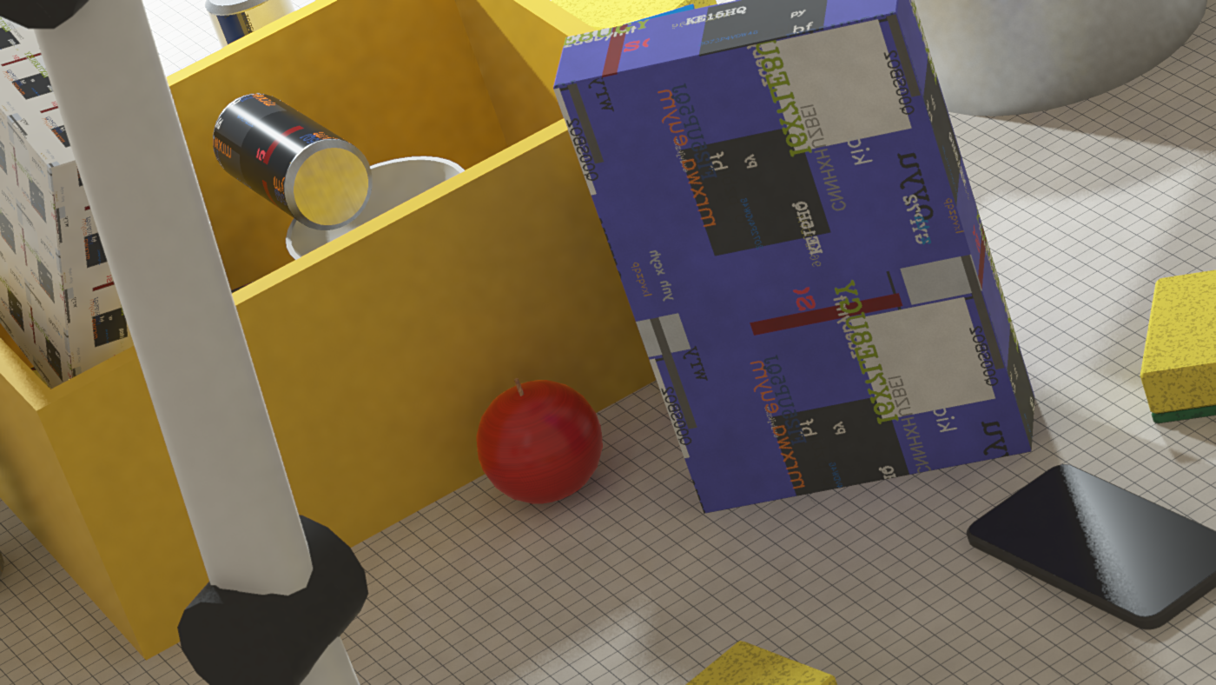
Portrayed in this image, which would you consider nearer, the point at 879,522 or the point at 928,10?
the point at 879,522

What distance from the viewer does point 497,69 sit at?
9.102 feet

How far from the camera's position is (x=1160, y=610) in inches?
88.59

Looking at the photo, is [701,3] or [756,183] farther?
[701,3]

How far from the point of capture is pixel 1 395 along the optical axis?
251.2 centimetres

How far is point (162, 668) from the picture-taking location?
2499 mm

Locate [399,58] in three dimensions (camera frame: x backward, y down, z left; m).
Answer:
(-2.781, -0.174, 0.127)

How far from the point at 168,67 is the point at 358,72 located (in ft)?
1.341

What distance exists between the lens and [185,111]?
2.728 m

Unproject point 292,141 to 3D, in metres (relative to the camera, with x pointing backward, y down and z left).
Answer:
(-2.579, -0.114, 0.179)

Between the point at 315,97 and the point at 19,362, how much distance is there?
14.01 inches

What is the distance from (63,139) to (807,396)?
41.8 cm

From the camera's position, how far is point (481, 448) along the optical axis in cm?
250.3

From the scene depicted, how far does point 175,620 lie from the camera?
251.1 centimetres

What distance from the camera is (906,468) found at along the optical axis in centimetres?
243.4

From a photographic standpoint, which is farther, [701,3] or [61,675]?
[701,3]

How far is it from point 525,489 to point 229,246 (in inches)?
14.28
